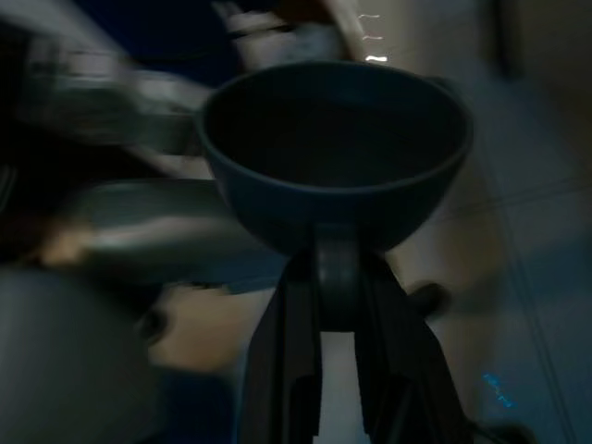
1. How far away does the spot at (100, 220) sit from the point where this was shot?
25.6 centimeters
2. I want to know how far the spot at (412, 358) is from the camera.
7.0 centimeters
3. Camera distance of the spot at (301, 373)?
6.6 centimeters
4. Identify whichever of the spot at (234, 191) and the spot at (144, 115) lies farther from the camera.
the spot at (144, 115)
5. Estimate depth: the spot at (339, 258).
8.9 centimeters
